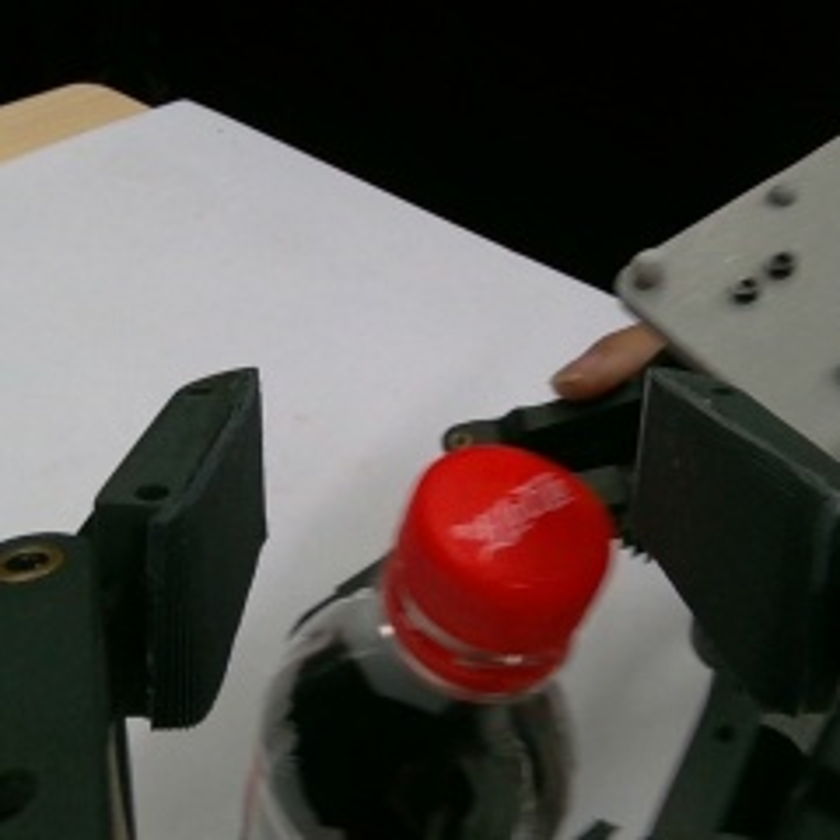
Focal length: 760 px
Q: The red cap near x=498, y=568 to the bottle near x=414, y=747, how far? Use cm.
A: About 3.9 cm
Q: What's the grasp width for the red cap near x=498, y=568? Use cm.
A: About 2.8 cm
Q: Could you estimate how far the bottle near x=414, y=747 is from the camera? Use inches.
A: About 4.8 in
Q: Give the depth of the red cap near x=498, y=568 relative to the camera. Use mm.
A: About 105 mm
